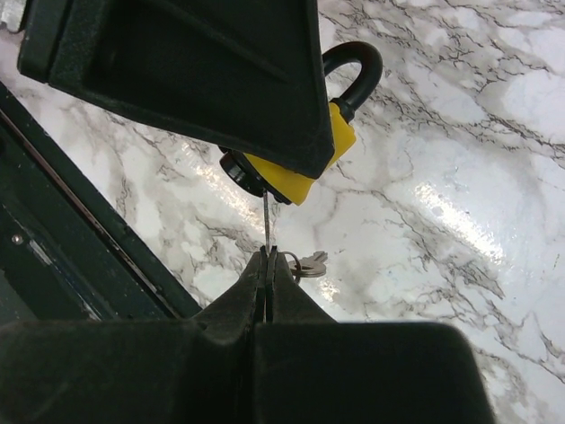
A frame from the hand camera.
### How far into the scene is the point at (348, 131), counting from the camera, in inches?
~4.9 in

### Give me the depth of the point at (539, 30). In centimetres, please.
~26.8 cm

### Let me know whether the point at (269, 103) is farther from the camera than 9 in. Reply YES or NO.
NO

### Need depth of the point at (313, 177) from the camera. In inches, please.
~4.8 in

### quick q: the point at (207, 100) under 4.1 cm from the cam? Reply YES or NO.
NO

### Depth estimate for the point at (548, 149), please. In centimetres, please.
~27.1 cm

